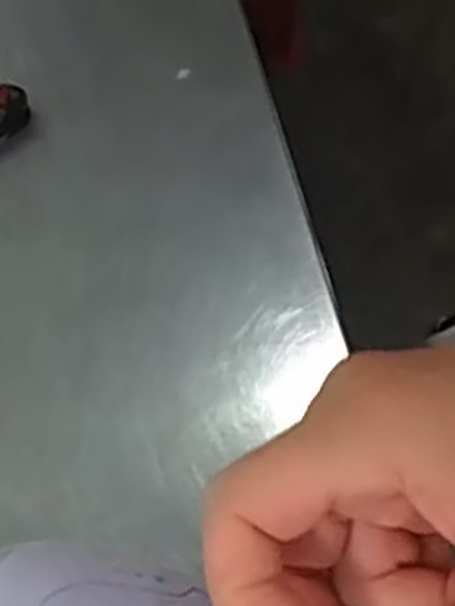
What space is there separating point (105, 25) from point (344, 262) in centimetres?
75.8

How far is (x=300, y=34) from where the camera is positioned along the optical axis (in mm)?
1243

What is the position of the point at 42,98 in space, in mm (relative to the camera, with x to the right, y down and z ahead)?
(-79, -87, 403)

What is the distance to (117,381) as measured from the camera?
36.4cm

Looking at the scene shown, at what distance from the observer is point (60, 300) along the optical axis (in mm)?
372

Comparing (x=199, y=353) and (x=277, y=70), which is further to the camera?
(x=277, y=70)

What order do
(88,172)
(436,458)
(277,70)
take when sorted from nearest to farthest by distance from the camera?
(436,458), (88,172), (277,70)

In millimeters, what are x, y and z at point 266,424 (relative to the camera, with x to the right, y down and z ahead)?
(15, 46, 363)

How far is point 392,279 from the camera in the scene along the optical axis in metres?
1.142

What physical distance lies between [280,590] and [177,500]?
146mm

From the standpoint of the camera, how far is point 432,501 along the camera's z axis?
201 millimetres

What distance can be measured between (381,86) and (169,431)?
0.972m

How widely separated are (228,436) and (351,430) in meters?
0.165

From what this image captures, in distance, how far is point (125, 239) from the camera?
38.6cm

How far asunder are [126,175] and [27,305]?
0.231ft

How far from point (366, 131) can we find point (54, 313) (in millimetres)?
913

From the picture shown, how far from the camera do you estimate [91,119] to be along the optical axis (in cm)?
40.4

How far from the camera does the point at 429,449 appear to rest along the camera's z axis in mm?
199

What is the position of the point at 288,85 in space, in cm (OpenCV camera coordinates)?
(7.7, -27.8, 122.4)

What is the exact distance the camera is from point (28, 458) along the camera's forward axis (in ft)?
1.130

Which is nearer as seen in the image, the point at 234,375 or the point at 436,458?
the point at 436,458

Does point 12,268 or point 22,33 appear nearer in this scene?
point 12,268

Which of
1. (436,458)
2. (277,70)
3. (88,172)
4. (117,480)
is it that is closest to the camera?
(436,458)
